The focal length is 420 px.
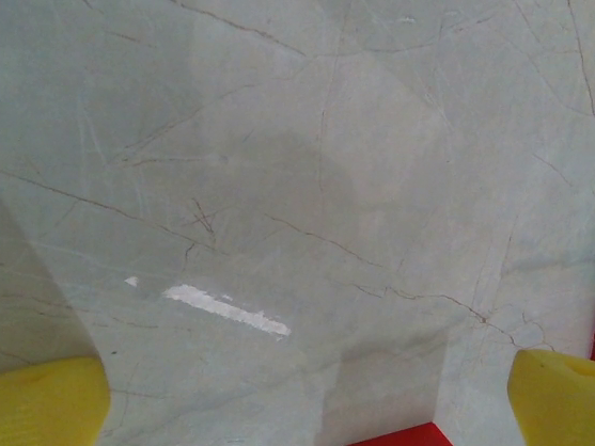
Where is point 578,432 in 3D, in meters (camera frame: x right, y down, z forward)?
(0.048, 0.036, 0.071)

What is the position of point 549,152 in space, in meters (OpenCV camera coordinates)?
(0.074, -0.021, 0.120)

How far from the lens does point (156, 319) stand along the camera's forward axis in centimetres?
9.2

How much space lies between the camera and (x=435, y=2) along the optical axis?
88 millimetres

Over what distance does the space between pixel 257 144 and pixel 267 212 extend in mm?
16

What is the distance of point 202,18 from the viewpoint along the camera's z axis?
0.239 ft

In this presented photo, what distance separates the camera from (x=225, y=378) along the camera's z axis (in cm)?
10.6

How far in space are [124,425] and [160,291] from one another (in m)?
0.036

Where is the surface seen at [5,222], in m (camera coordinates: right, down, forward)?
(-0.051, 0.000, 0.073)

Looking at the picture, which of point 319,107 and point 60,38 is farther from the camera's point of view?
point 319,107

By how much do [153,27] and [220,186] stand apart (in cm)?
3.1

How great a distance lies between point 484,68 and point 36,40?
93 mm

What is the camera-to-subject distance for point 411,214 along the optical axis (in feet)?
0.357

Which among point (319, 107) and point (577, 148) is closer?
point (319, 107)

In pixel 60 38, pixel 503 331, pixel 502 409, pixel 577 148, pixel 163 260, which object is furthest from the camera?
pixel 502 409

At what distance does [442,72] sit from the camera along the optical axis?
0.096m

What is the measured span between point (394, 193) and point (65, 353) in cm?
8.2

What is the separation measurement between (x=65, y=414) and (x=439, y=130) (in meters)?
0.101

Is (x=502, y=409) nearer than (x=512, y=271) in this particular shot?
No

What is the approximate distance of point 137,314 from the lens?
9.0 centimetres

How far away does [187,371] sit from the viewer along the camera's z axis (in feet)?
0.330

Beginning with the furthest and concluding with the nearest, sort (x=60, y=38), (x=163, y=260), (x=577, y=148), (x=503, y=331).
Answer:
(x=503, y=331), (x=577, y=148), (x=163, y=260), (x=60, y=38)

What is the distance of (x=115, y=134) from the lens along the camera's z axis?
75 millimetres
